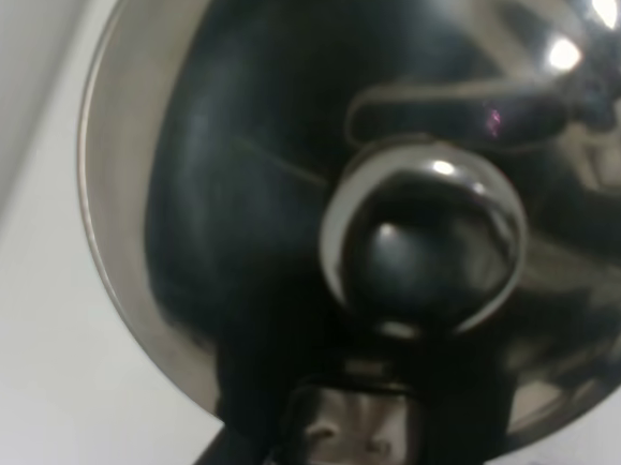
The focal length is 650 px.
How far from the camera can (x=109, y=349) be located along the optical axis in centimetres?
39.4

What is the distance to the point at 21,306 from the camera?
0.430 metres

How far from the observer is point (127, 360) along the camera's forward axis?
38.7 cm

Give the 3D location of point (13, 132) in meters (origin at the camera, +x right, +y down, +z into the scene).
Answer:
(-0.188, -0.063, 0.419)

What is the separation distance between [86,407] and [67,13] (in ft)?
0.782

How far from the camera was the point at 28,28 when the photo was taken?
39.8cm

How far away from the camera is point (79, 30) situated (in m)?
0.386

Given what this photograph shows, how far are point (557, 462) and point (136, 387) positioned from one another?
0.235 meters

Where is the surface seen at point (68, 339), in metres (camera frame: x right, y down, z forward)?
(-0.151, 0.067, 0.410)

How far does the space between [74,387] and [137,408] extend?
0.053 m

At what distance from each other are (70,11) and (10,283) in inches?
7.04

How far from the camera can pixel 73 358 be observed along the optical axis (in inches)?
16.12

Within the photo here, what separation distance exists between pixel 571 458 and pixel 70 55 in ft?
1.121

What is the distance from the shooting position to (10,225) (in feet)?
1.414

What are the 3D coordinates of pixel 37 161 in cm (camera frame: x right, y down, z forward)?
(-17.0, -4.4, 41.1)

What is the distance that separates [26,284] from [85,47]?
15.7cm

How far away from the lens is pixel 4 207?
43.2 centimetres

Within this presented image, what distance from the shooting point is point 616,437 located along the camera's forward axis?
0.258 meters
